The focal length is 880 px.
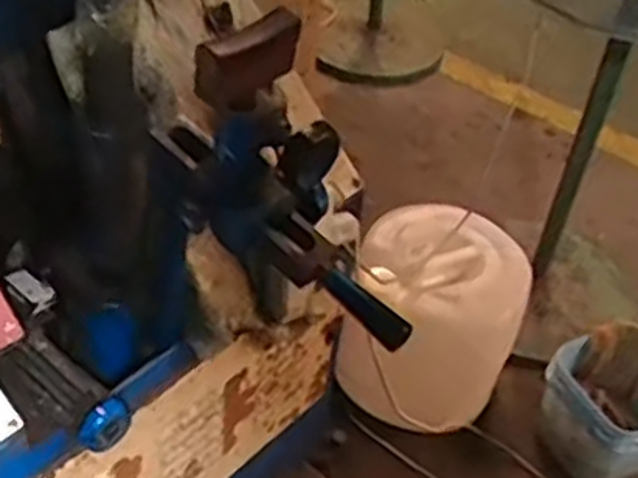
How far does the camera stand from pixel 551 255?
2.037 metres

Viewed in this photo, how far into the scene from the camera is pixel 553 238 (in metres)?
2.001

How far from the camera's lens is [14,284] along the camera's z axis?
98.5cm

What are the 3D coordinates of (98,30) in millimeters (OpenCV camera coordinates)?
(-184, -174, 733)

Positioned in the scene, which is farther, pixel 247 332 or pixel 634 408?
pixel 634 408

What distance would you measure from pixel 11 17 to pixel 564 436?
3.805 feet

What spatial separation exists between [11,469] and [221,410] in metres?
0.326

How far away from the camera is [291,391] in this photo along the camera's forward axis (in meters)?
1.259

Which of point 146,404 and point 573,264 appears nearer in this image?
point 146,404

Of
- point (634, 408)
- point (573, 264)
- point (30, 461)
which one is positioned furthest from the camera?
point (573, 264)

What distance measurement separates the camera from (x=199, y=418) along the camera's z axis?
107.5 centimetres

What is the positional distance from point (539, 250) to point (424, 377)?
0.626 meters

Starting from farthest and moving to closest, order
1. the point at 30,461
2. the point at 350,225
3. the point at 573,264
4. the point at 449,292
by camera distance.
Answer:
the point at 573,264, the point at 449,292, the point at 350,225, the point at 30,461

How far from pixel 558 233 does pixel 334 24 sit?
0.944 m

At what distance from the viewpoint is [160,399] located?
974 millimetres

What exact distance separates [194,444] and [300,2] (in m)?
0.713

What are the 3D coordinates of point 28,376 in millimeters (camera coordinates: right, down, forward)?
(-313, 148, 922)

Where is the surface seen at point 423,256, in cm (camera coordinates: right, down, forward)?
(18.3, 3.2, 155.9)

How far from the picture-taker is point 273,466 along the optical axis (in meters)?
1.464

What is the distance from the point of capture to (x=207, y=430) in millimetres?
1116

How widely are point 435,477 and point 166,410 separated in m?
0.730

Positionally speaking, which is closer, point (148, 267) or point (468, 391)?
point (148, 267)

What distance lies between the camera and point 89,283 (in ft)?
3.295
